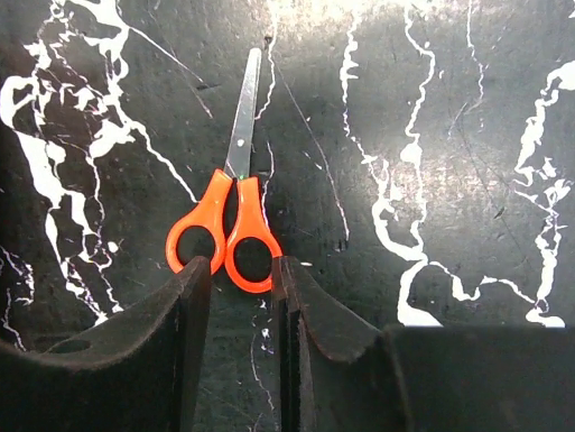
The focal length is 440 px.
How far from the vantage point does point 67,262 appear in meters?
0.182

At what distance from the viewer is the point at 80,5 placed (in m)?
0.150

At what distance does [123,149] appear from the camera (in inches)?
6.50

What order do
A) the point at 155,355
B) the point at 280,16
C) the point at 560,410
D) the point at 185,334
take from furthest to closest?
the point at 280,16 > the point at 185,334 > the point at 155,355 > the point at 560,410

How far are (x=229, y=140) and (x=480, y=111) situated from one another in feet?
0.289

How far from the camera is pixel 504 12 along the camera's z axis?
0.144 metres

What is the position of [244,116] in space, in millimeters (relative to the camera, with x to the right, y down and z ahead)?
(-15, -36, 158)

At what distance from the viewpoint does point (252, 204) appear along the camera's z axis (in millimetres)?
168

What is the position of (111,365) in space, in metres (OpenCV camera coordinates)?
(-0.021, 0.018, 0.052)

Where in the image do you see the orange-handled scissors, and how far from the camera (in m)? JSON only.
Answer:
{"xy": [249, 209], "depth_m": 0.169}

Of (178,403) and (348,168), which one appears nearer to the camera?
(178,403)

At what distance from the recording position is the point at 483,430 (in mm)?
30

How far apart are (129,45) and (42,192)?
0.070 m

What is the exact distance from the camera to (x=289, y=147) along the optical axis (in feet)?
0.529

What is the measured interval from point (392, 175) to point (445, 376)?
13.5 cm

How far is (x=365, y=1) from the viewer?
0.474 feet

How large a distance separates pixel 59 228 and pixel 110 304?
0.128ft

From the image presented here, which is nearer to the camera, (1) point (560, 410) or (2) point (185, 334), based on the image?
(1) point (560, 410)
